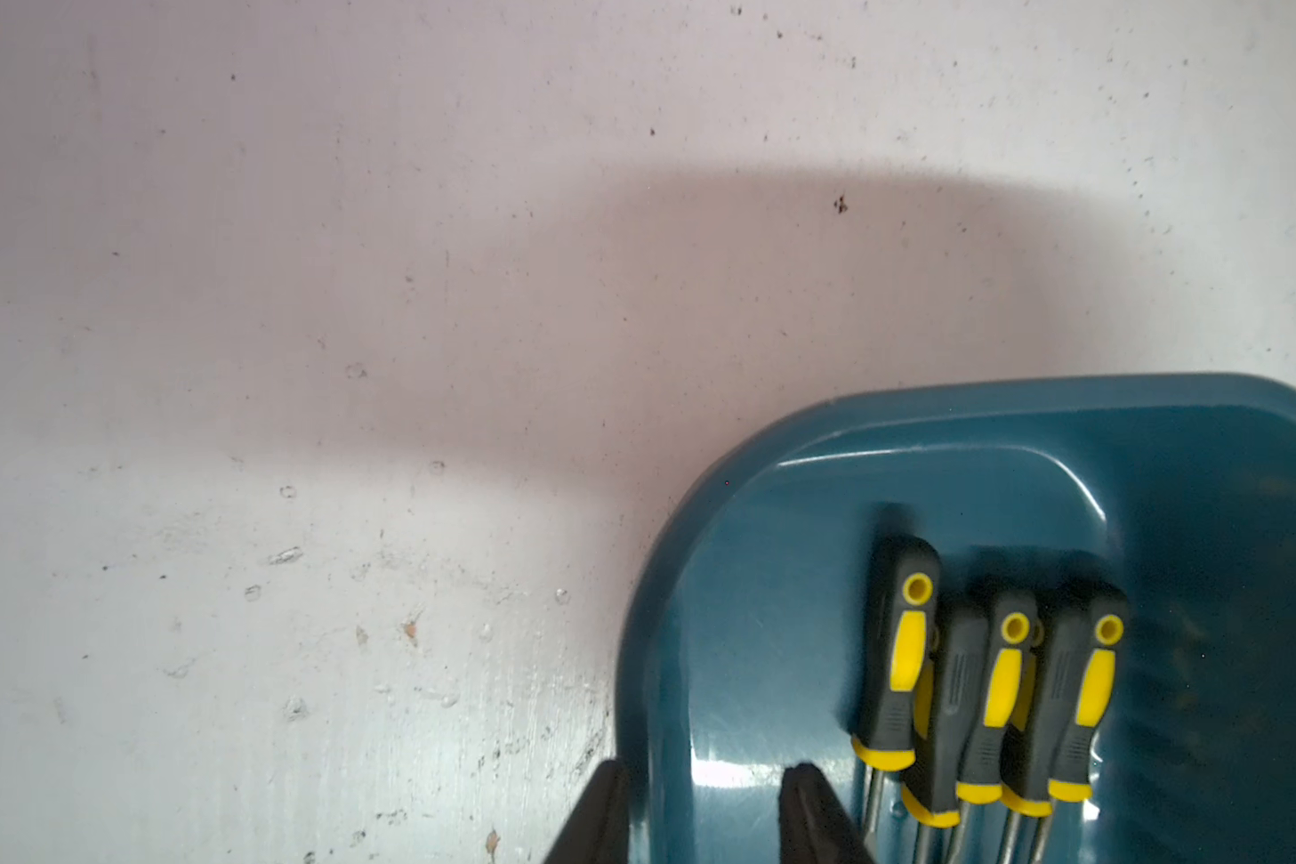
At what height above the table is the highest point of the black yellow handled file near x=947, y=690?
1.5 cm.
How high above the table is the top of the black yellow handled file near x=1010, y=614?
1.6 cm.
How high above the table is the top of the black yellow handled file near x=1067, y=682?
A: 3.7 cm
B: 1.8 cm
B: 1.8 cm
